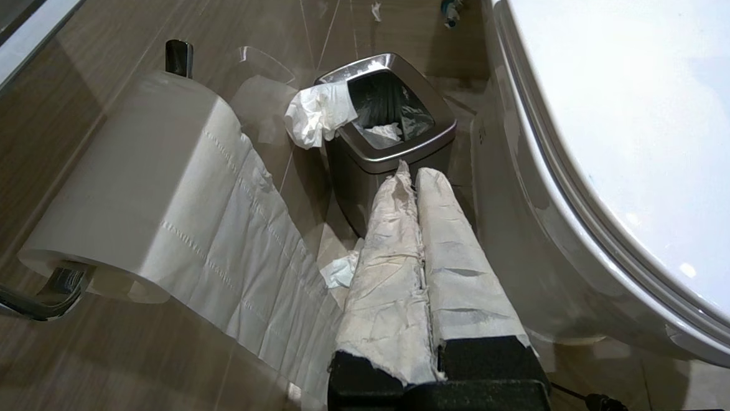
Q: Is point [623, 245] set back farther from the camera than point [583, 14]? Return a boolean.
A: false
Q: How far does point [406, 7] lie from the point of view of this shot? Give it in cm.
A: 92.7
Q: Work out which of point [694, 264] and point [69, 132] is closer to the camera.
A: point [69, 132]
Q: Is point [346, 15] or is point [289, 50] the farther one from the camera?
A: point [346, 15]
Q: If you measured straight from point [289, 50] to point [346, 15] with a ruler, what would you get? Give it in cm.
A: 41.3
